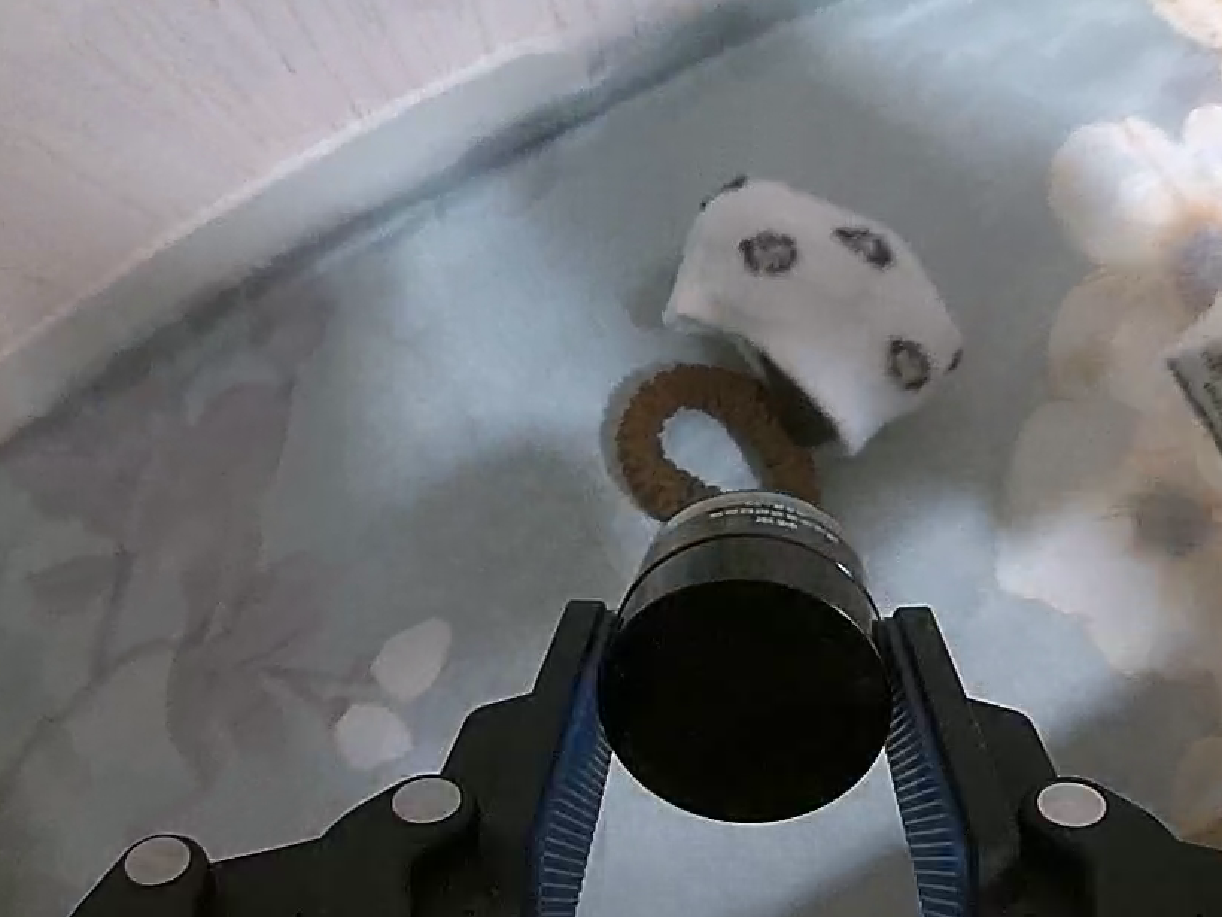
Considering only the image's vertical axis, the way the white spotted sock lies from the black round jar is up.
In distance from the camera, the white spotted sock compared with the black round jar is farther.
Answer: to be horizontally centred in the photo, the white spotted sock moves left.
